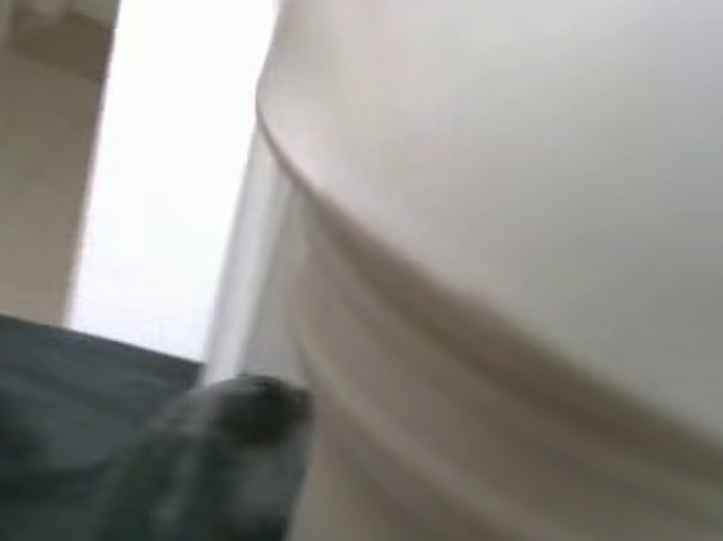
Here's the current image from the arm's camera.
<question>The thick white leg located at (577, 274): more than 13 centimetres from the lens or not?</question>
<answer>No</answer>
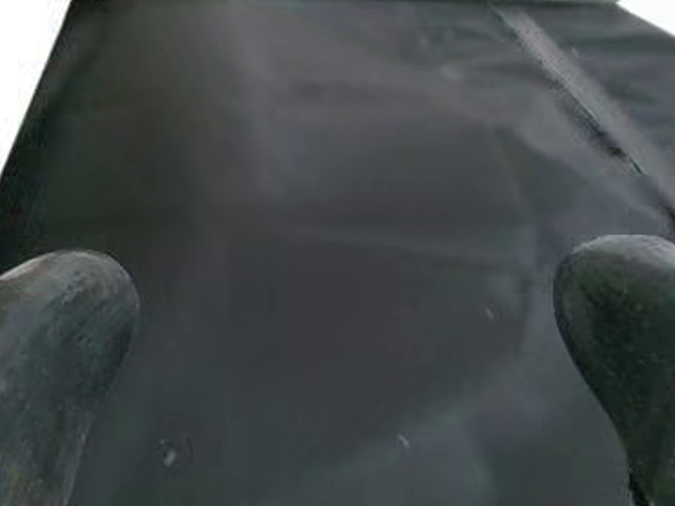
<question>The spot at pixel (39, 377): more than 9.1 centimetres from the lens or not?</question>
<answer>No</answer>
